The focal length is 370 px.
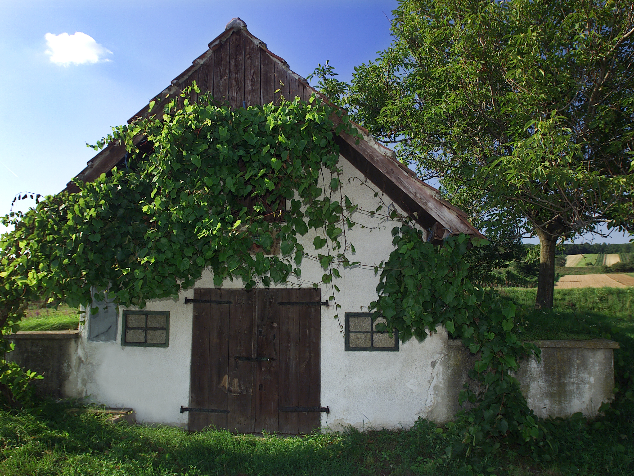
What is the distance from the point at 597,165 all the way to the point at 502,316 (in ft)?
18.5

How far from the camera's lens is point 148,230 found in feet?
13.9

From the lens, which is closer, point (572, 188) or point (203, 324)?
point (203, 324)

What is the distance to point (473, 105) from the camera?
819 cm

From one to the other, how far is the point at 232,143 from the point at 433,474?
162 inches

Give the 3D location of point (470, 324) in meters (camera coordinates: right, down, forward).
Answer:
(1.78, 1.01, 4.25)

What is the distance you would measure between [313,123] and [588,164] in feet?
20.1

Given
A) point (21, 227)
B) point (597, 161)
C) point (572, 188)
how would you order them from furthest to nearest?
point (597, 161), point (572, 188), point (21, 227)

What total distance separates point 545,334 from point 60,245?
20.6 ft

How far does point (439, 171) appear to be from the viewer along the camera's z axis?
1018 centimetres

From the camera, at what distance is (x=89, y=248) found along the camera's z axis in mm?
4197

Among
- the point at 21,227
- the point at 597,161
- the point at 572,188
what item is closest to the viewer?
the point at 21,227

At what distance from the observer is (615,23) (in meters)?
6.25

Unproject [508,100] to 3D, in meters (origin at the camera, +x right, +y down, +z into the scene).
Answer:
(3.89, -2.79, 7.41)

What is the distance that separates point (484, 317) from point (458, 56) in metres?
6.72

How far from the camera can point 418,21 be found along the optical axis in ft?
29.9

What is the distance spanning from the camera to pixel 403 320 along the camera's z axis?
14.6 ft

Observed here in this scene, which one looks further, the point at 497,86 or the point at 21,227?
the point at 497,86

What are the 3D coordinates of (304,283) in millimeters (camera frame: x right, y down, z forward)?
(-162, 603, 4898)

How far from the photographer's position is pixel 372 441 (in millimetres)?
4416

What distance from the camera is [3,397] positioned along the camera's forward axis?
4726 mm

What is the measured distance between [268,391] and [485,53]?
25.5 feet

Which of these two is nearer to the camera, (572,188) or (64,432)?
(64,432)
